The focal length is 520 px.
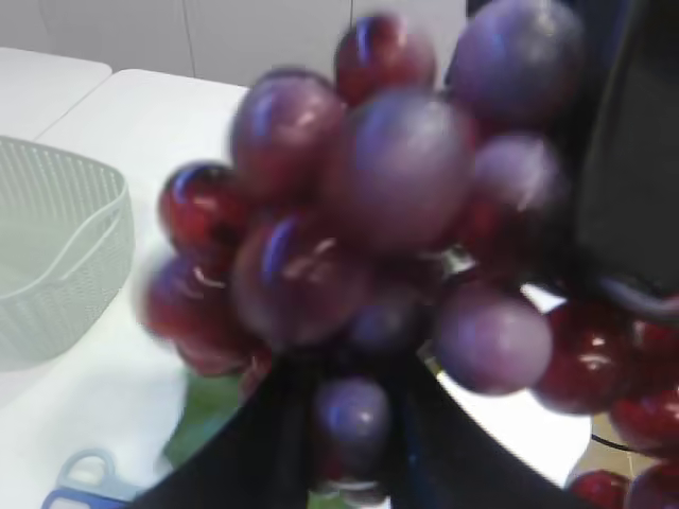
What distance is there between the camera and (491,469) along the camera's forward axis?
0.07 m

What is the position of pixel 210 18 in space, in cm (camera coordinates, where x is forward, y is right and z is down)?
(121.1, -29.8, -50.4)

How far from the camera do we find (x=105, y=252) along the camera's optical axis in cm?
39.6

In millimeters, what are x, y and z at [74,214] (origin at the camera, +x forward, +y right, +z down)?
(472, -238, -20)

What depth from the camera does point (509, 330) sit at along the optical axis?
81mm

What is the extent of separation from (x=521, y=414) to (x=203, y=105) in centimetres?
52.2

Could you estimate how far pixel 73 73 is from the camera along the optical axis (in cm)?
71.6

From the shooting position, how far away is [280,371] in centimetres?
10.0

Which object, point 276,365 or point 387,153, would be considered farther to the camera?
point 276,365

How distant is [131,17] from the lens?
125.9 cm

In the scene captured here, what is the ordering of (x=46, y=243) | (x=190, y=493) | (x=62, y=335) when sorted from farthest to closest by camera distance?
(x=46, y=243), (x=62, y=335), (x=190, y=493)

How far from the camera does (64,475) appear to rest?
33.9cm

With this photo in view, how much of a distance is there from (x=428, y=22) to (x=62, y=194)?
0.85 metres

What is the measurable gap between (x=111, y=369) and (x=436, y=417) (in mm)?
372

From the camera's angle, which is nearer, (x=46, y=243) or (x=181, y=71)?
(x=46, y=243)

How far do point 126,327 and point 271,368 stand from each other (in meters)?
0.36

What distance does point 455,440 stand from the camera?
0.255 feet
